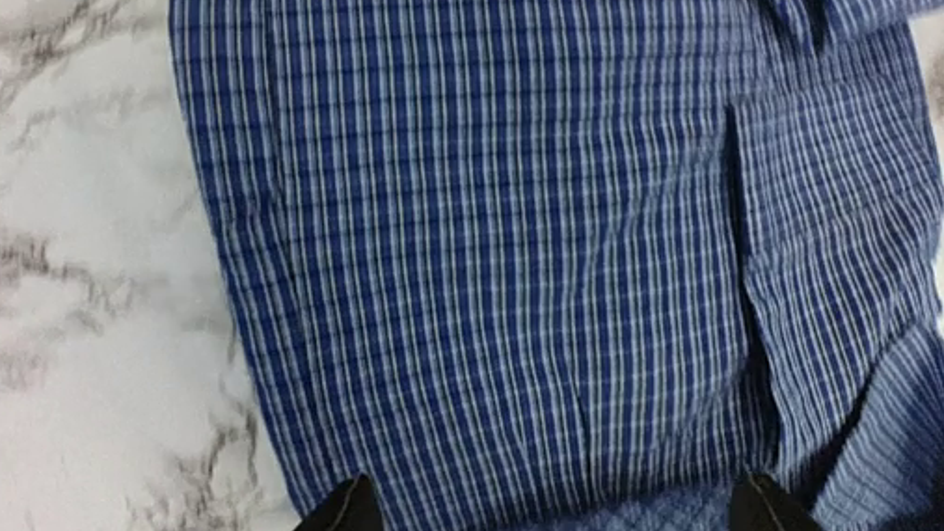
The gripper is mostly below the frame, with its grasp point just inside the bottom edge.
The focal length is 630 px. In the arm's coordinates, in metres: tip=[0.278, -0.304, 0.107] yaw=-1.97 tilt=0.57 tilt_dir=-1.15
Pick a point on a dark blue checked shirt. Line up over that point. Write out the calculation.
Dark blue checked shirt: at (552, 90)
Going straight down, the gripper lands at: (430, 363)
Gap right in the picture ≈ 0.037 m
Gap up in the picture ≈ 0.080 m
Picture right, in the arm's axes = (cos(yaw), sin(yaw)) = (cos(-1.97), sin(-1.97)) = (-0.389, -0.921)
Picture up, in the arm's axes = (-sin(yaw), cos(yaw)) = (0.921, -0.389)
Move = gap right · picture right + gap up · picture up = 0.037 · (-0.389, -0.921) + 0.080 · (0.921, -0.389) = (0.059, -0.065) m
New position = tip + move = (0.278, -0.304) + (0.059, -0.065) = (0.337, -0.369) m
Distance to move = √(0.059² + (-0.065)²) = 0.088 m
Lined up to begin with (within 0.02 m)? 0.088 ≥ 0.02, so no
